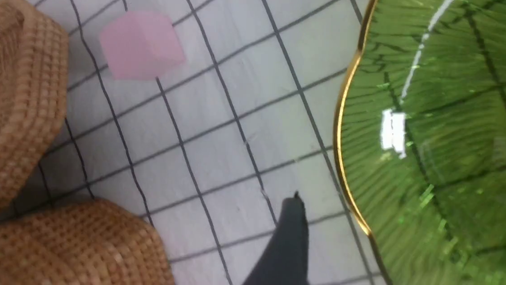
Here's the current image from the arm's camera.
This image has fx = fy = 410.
With an aperture of 2 cm, is the gripper too narrow for the pink cube at pixel column 138, row 38? True or false?
true
Tell me whether the pink cube at pixel column 138, row 38 is left or right of the basket at pixel column 20, row 85 in the image.
right
The basket at pixel column 20, row 85 doesn't move. Which direction in the frame, up or down, does the pink cube at pixel column 138, row 38 have to travel to reach it?
down
